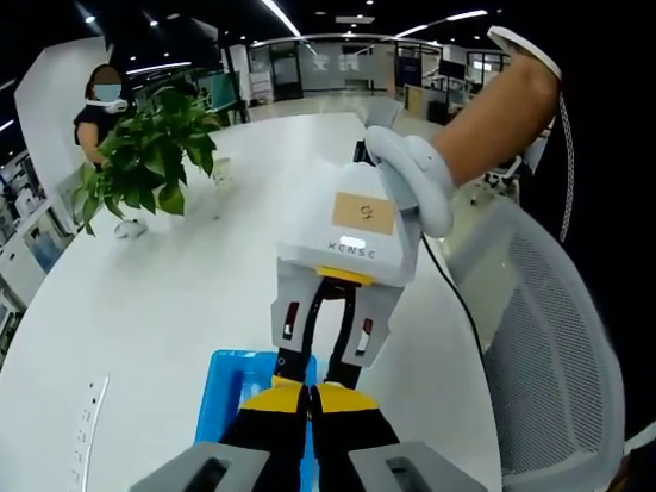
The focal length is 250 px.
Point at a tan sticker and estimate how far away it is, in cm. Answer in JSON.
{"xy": [358, 212], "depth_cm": 10.3}
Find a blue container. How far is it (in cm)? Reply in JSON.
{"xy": [239, 375], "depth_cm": 29.7}
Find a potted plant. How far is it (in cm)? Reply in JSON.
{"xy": [142, 174], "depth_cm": 39.6}
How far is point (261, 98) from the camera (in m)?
5.31
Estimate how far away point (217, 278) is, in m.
0.43
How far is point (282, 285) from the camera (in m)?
0.17
